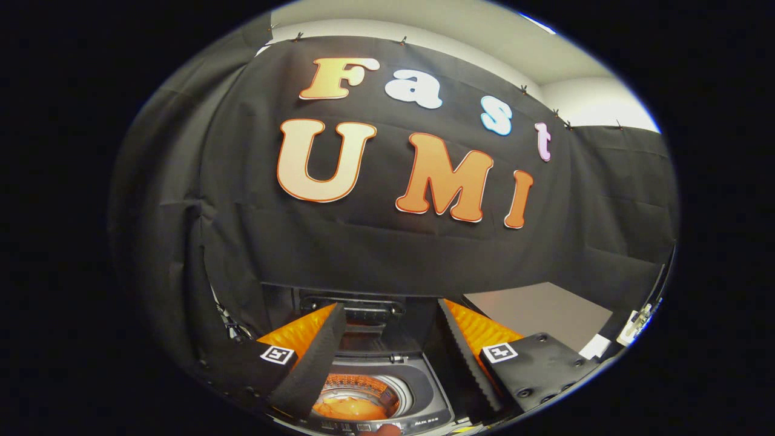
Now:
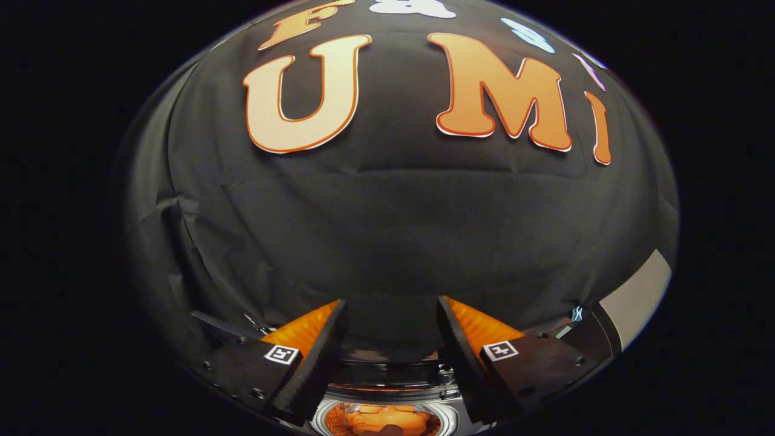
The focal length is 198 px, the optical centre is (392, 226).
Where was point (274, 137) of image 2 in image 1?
[296, 185]
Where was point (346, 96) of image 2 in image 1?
[350, 176]
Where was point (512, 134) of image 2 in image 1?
[438, 212]
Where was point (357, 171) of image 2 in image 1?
[344, 222]
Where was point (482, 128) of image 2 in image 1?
[421, 208]
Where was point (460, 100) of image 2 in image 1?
[412, 190]
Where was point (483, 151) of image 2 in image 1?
[418, 221]
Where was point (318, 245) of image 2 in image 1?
[304, 265]
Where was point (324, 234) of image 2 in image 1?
[311, 258]
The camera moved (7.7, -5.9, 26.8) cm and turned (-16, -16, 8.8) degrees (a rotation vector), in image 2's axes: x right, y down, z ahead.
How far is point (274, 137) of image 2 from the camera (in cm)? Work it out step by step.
Match in image 1: (296, 185)
Lens distortion: too large to triangulate
Estimated depth: about 33.6 cm
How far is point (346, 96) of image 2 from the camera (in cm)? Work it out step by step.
Match in image 1: (350, 176)
Lens distortion: too large to triangulate
Estimated depth: about 29.3 cm
